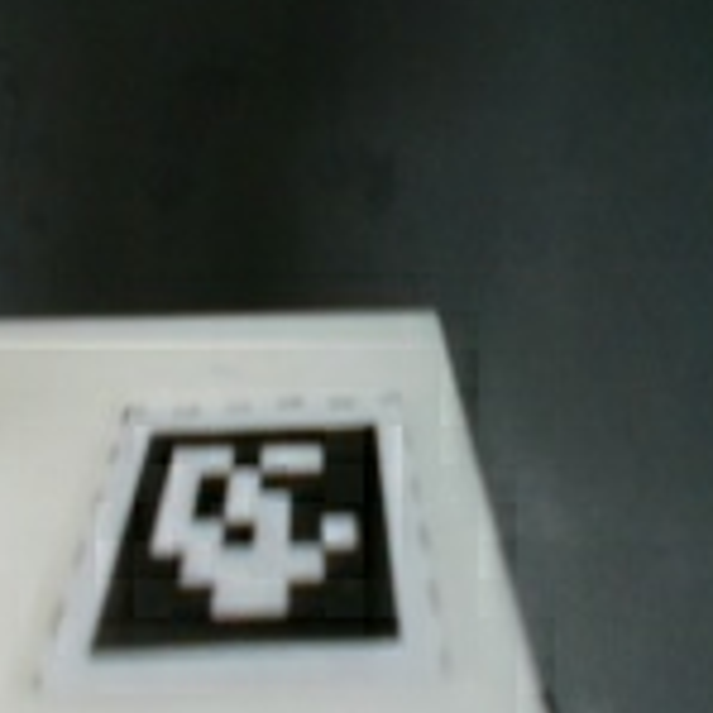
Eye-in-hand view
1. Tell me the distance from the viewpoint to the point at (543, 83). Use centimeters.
about 12.8 centimeters
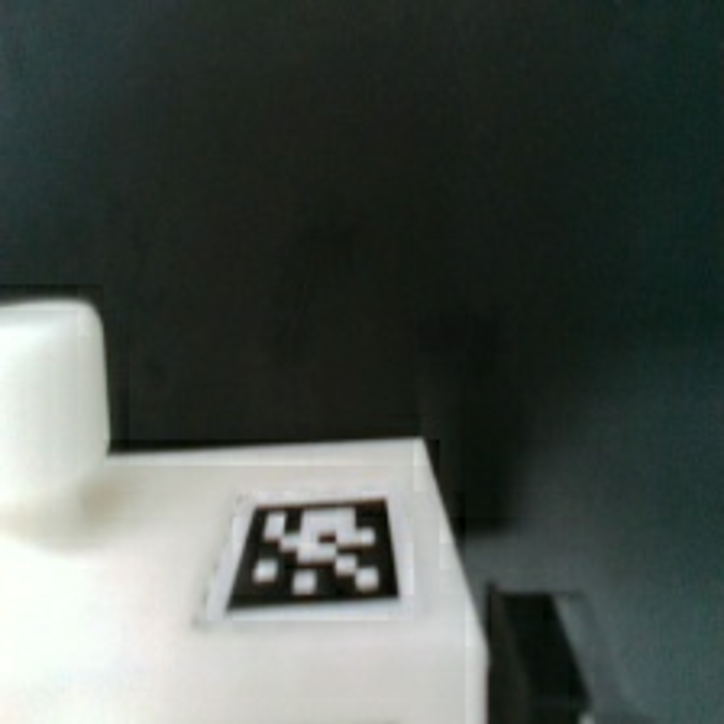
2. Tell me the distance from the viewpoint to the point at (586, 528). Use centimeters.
about 10.2 centimeters
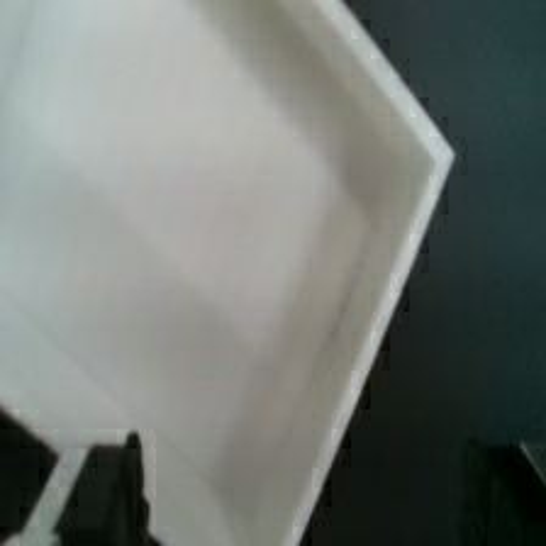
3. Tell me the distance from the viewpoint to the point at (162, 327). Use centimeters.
about 13.4 centimeters
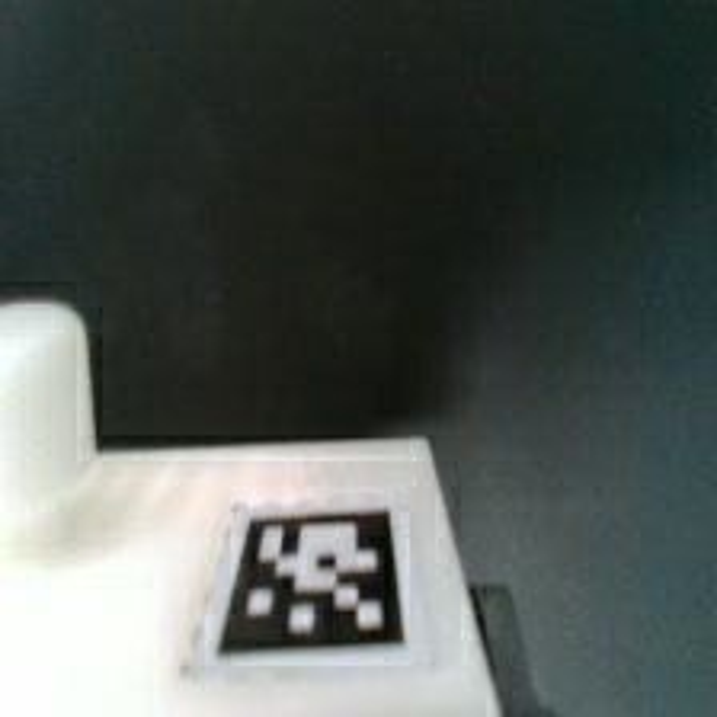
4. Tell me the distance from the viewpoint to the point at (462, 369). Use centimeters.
about 10.4 centimeters
